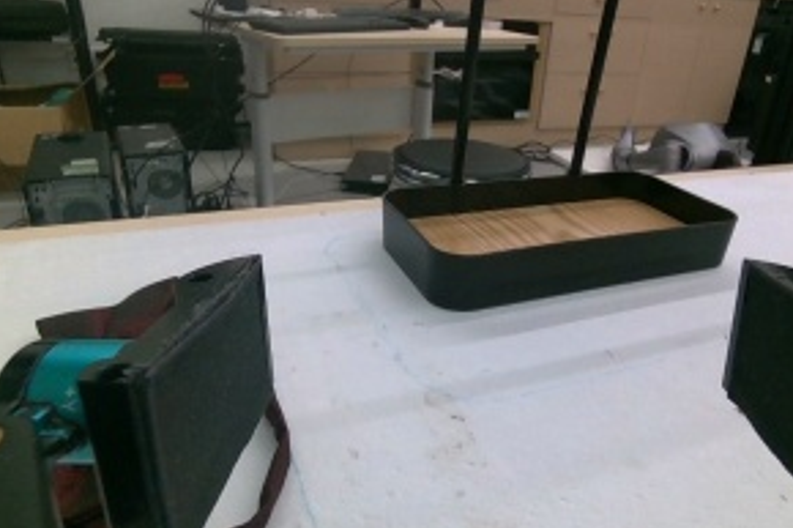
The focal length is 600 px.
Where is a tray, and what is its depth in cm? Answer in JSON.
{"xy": [553, 253], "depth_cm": 29.9}
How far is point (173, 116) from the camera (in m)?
2.579
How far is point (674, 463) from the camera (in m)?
0.209
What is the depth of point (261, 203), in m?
1.860
